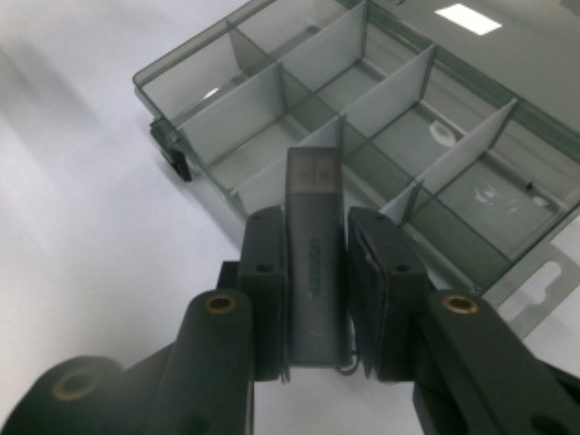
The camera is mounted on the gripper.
Which of pixel (115, 122) and the slim grey rectangular block at (313, 244) is at the front, depth-wise?
(A) pixel (115, 122)
(B) the slim grey rectangular block at (313, 244)
Answer: (B)
How far is the slim grey rectangular block at (313, 244) from pixel (115, 122)?
(A) 209 mm
(B) 55 mm
(C) 107 mm
(D) 28 mm
Answer: (A)
Which lies at the greater depth: pixel (374, 150) or pixel (23, 303)?
(A) pixel (374, 150)
(B) pixel (23, 303)
Answer: (B)
